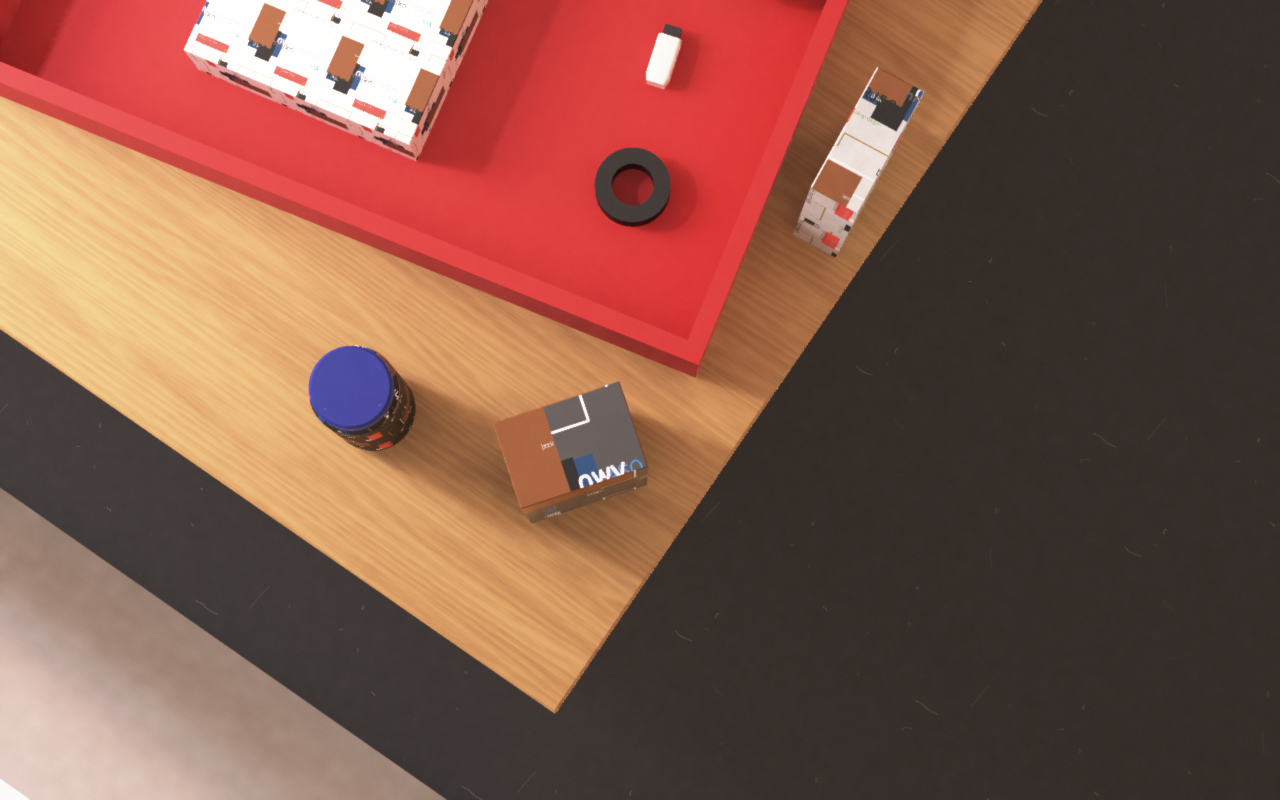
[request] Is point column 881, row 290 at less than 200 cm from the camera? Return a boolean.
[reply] false
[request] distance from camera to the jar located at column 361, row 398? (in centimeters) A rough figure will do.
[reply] about 153 cm
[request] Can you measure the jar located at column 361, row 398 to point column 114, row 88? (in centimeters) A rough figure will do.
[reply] about 36 cm
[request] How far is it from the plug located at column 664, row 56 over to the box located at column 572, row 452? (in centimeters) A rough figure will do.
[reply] about 35 cm
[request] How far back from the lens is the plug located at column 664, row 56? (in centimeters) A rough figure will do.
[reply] about 168 cm
